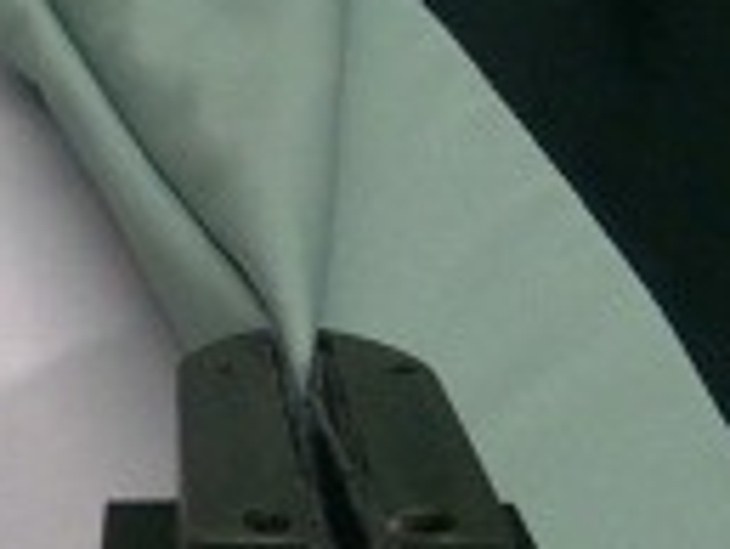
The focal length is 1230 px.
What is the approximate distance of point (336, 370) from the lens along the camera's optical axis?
0.306ft

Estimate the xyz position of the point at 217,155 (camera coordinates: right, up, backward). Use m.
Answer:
(-0.013, 0.010, -0.106)

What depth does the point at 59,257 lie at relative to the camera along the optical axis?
0.12 meters

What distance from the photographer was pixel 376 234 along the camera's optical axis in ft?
0.42

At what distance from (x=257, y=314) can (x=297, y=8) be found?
1.34 inches

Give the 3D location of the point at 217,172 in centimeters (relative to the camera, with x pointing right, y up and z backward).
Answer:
(-1.3, 0.9, -10.5)

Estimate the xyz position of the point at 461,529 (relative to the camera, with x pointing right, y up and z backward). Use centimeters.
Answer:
(0.6, -1.6, -7.5)

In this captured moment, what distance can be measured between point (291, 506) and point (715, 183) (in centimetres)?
9.7

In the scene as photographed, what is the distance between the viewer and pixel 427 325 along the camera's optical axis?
0.12 metres

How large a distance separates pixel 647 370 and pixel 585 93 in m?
0.04

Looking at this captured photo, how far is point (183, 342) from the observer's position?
107 mm

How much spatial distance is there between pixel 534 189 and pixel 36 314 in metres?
0.06

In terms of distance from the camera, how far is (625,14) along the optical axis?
0.569ft

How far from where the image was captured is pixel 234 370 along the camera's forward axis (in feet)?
0.30

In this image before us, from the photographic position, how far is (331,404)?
9.1cm

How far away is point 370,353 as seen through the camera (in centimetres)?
9.6
